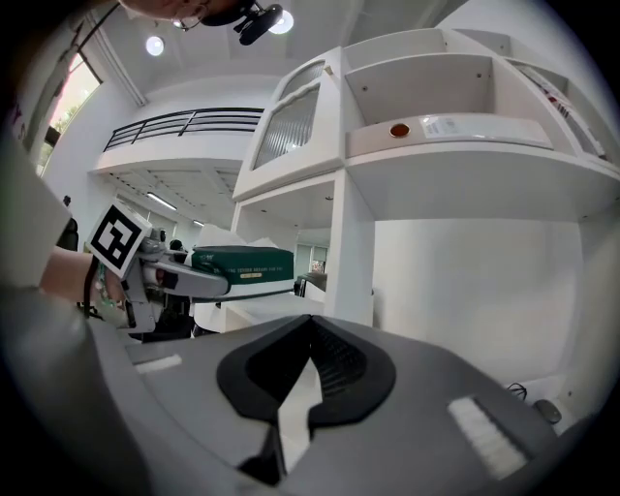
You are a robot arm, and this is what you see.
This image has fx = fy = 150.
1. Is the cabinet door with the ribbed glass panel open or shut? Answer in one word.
Open
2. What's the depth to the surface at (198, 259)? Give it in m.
About 0.155 metres.
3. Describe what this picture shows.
A wide-angle gripper view shows a white shelving unit in a bright room with a railed upper level, while a person's hand on the left works another gripper with a square black-and-white marker beside a dark green box-like item.
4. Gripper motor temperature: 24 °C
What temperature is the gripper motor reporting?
The gripper motor is reporting 24 °C.
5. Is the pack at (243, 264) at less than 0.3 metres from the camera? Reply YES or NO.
YES.
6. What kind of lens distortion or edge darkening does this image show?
It has a strong fisheye look, with curved lines and dark corners.
